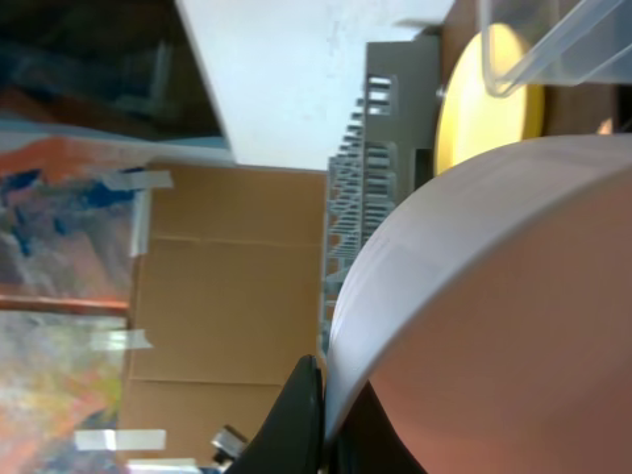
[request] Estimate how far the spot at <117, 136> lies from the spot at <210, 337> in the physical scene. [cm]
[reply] ~60.2 centimeters
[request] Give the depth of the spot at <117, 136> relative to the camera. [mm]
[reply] ~1163 millimeters
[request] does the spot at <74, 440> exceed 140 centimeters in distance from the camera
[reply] no
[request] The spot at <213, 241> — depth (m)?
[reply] ~1.192 meters
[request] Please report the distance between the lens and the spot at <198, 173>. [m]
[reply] ~1.214 meters
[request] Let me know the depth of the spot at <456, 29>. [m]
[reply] ~0.510 meters
